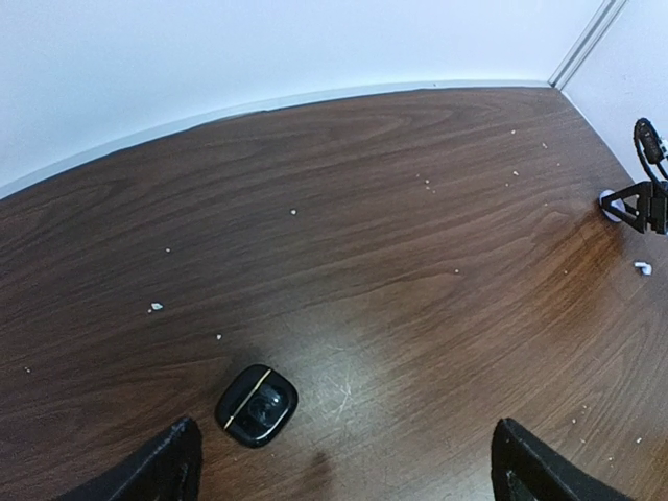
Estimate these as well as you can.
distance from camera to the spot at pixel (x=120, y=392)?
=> 8.1 inches or so.
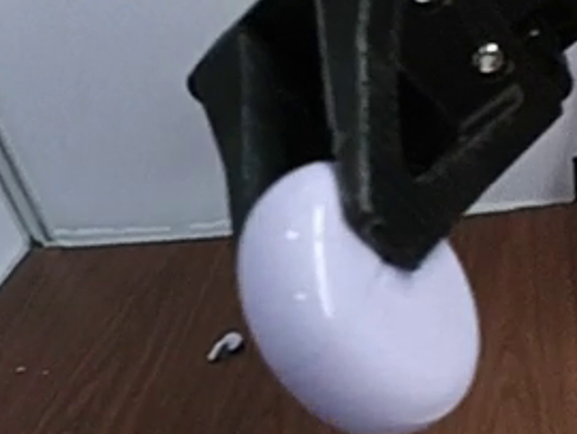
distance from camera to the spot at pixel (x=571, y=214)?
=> 26.1 inches or so.
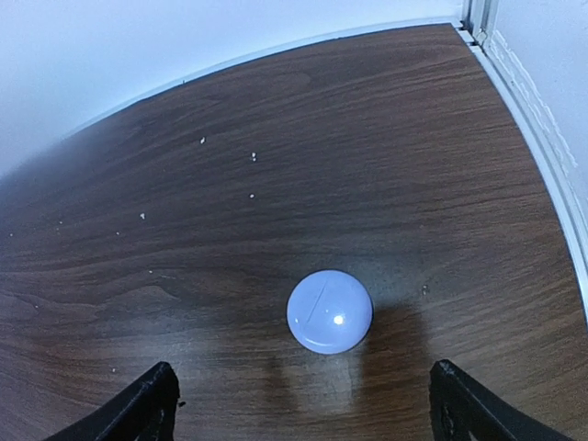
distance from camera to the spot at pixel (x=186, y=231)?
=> 9.3 inches or so.
